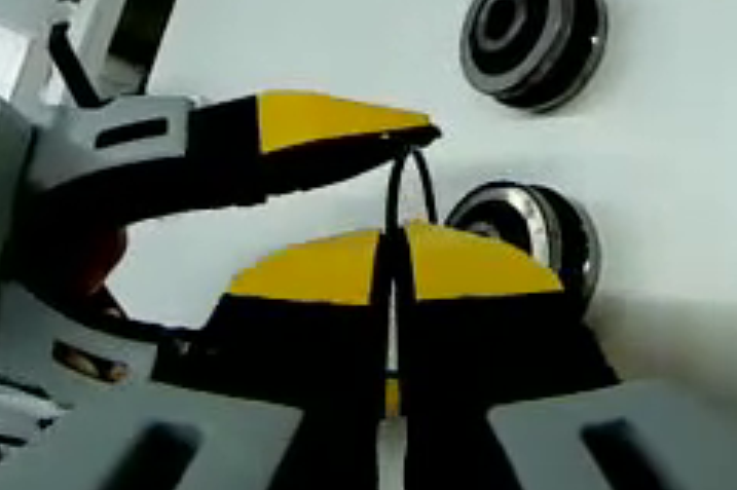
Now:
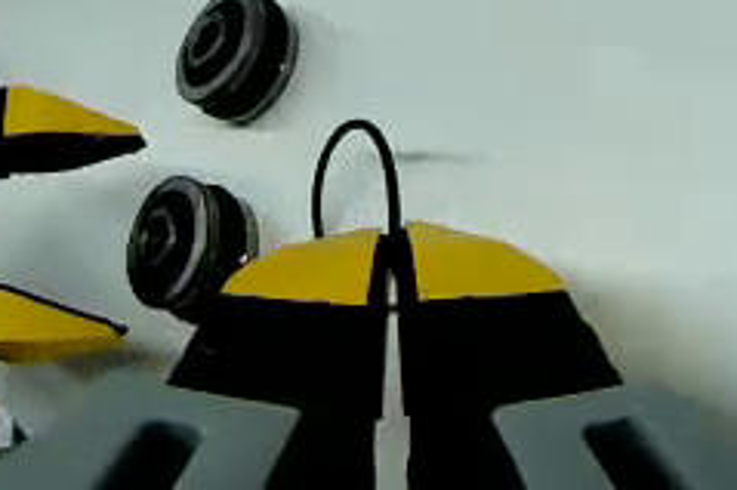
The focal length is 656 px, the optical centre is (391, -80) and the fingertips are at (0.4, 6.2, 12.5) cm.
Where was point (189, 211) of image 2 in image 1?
[521, 221]
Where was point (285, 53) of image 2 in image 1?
[596, 24]
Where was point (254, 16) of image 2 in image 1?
out of view
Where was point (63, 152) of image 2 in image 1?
[338, 160]
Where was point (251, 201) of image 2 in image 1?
[583, 202]
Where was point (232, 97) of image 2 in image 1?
[543, 81]
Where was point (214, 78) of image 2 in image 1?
[521, 62]
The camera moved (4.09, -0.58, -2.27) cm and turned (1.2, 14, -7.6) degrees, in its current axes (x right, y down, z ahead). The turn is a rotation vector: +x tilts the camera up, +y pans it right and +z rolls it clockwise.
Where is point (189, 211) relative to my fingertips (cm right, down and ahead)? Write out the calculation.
In image 1: (521, 221)
Lens distortion: too large to triangulate
Depth by eye ~ 16.0 cm
Right of the camera ~ -5.5 cm
Down from the camera ~ 7.9 cm
Offset = (right, down, depth) - fingertips = (-5.5, 7.9, 16.0) - (0.4, 6.2, 12.5) = (-5.9, 1.7, 3.5) cm
Between the fingers? no
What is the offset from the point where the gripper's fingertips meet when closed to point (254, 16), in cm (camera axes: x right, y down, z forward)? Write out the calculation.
In image 1: out of view, so can't triangulate
Depth by eye ~ 19.4 cm
Right of the camera = (x - centre x) * depth / focal length = (254 - 391) * 19.4 / 656 = -4.1 cm
Down from the camera = (y - centre y) * depth / focal length = (16 - (-80)) * 19.4 / 656 = 2.8 cm
Offset = (right, down, depth) - fingertips = (-4.1, 2.8, 19.4) - (0.4, 6.2, 12.5) = (-4.5, -3.4, 6.9) cm
Between the fingers? no
